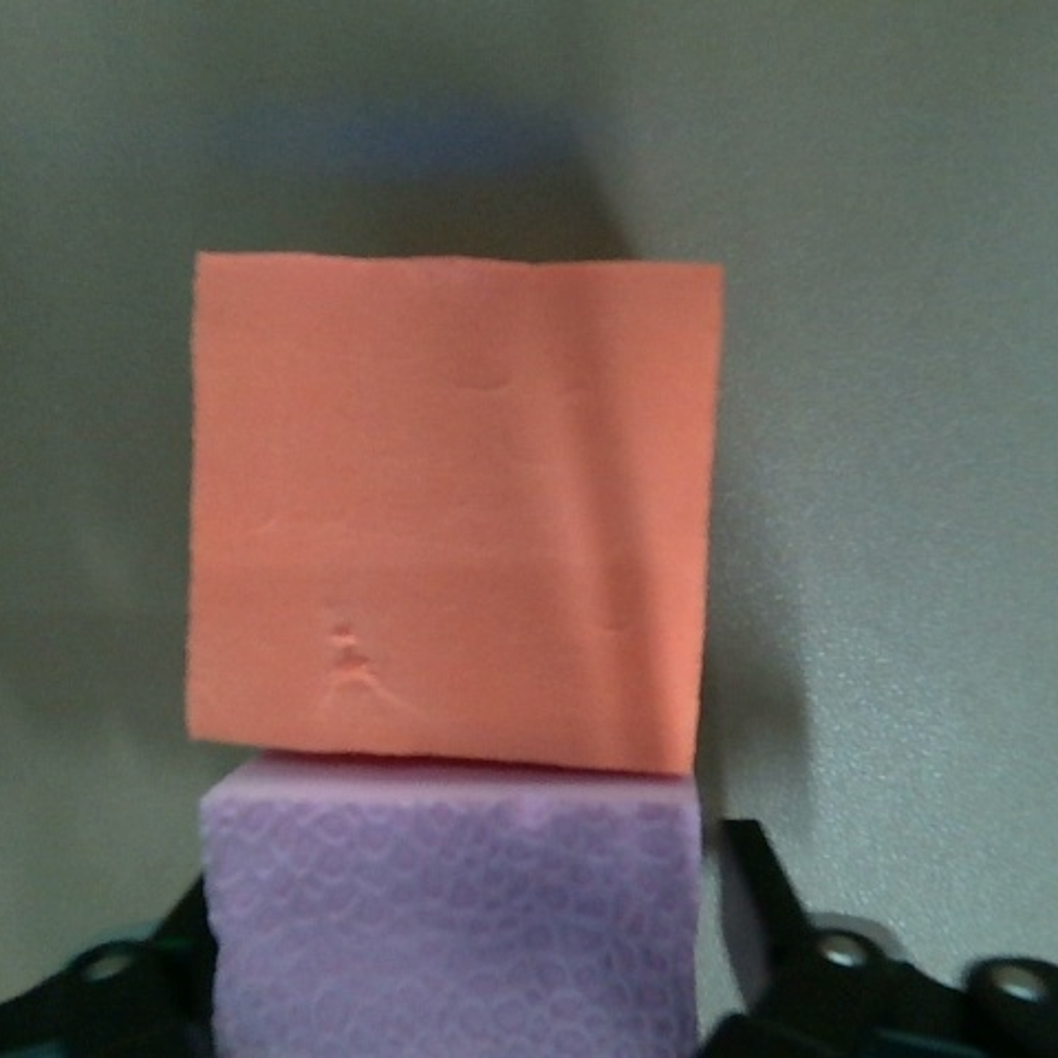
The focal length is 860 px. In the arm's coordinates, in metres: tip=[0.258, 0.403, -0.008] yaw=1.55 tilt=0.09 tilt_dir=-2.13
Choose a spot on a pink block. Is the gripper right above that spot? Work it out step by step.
Pink block: at (455, 904)
Going straight down, the gripper lands at: (502, 842)
Offset right in the image ≈ 0.003 m
Offset up in the image ≈ 0.020 m, ignoring height (the point only appears below the landing spot because of the viewpoint)
Image right, in the arm's axes = (cos(yaw), sin(yaw)) = (cos(1.55), sin(1.55)) = (0.021, 1.000)
Image up, in the arm's axes = (-sin(yaw), cos(yaw)) = (-1.000, 0.021)
Move = offset right * image right + offset up * image up = 0.003 * (0.021, 1.000) + 0.020 * (-1.000, 0.021) = (-0.020, 0.003) m
New position = tip + move = (0.258, 0.403) + (-0.020, 0.003) = (0.238, 0.406) m
Distance to move = sqrt((-0.020)^2 + 0.003^2) = 0.02022 m
Lined up (within 0.02 m)? 0.02022 >= 0.02, so no
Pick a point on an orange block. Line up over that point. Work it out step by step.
Orange block: at (455, 508)
Going straight down, the gripper lands at: (502, 842)
Offset right in the image ≈ 0.004 m
Offset up in the image ≈ 0.067 m
Image right, in the arm's axes = (cos(yaw), sin(yaw)) = (cos(1.55), sin(1.55)) = (0.021, 1.000)
Image up, in the arm's axes = (-sin(yaw), cos(yaw)) = (-1.000, 0.021)
Move = offset right * image right + offset up * image up = 0.004 * (0.021, 1.000) + 0.067 * (-1.000, 0.021) = (-0.067, 0.005) m
New position = tip + move = (0.258, 0.403) + (-0.067, 0.005) = (0.191, 0.408) m
Distance to move = sqrt((-0.067)^2 + 0.005^2) = 0.067 m
Lined up to begin with (within 0.02 m)? 0.067 >= 0.02, so no
